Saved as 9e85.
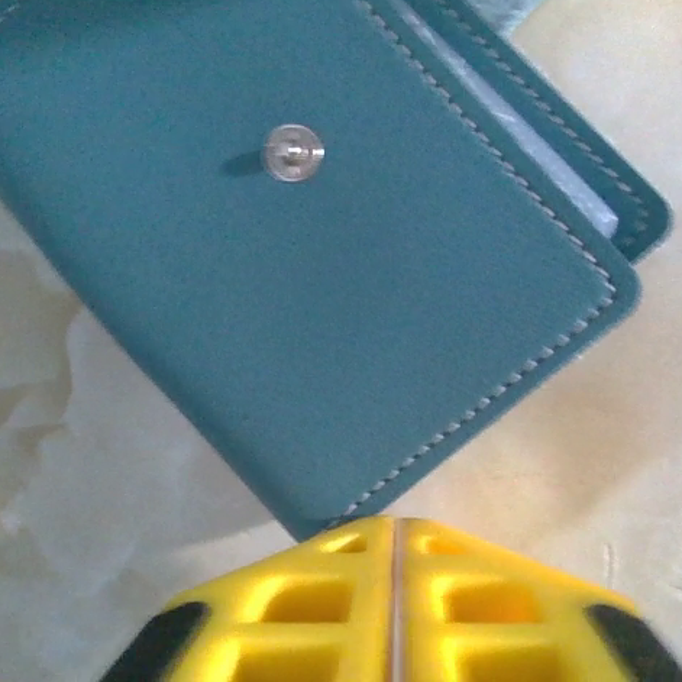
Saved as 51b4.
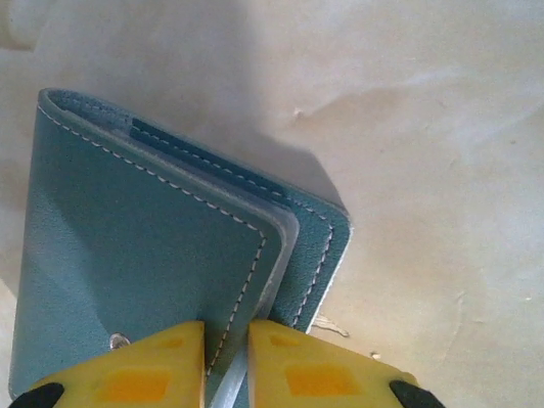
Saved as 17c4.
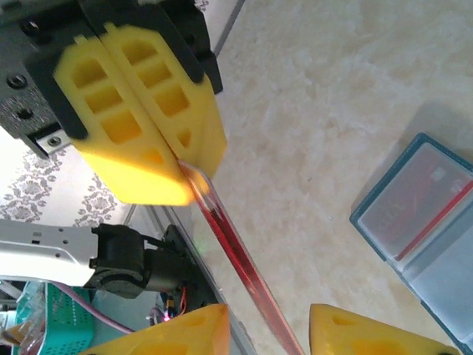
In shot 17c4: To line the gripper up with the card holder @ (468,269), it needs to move 14 centimetres to the right.
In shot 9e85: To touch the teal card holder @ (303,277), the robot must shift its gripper 2 centimetres to the left, 4 centimetres up and 2 centimetres forward.
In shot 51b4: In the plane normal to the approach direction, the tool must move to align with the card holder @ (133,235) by 2 centimetres to the left and 2 centimetres up.
